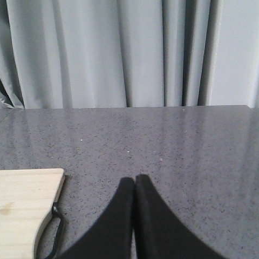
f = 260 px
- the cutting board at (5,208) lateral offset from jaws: Left: 18.5 centimetres.
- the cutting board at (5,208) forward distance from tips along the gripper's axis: 21.9 centimetres.
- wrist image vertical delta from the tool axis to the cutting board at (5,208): Down: 17.5 centimetres.
